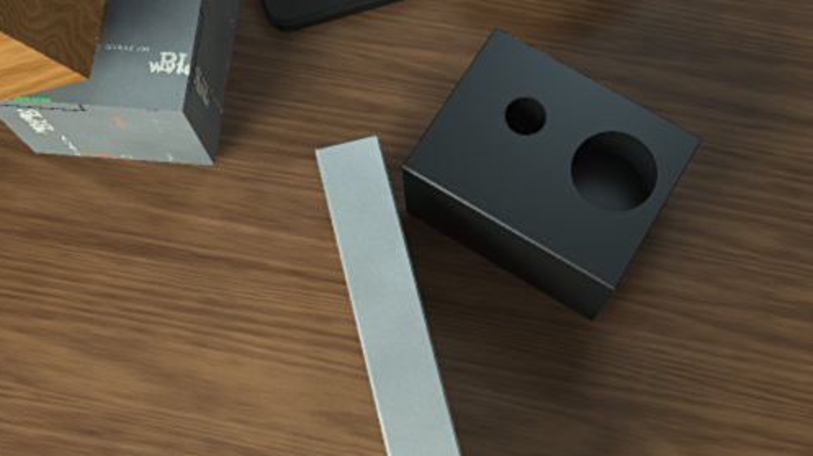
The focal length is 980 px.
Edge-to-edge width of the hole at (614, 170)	3.0 centimetres
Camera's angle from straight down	18°
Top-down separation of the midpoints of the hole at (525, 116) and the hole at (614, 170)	3.6 centimetres
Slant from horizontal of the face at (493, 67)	0°
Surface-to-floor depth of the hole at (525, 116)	1.9 centimetres
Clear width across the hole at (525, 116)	1.5 centimetres
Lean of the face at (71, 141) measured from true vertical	0°
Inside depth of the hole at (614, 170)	2.0 centimetres
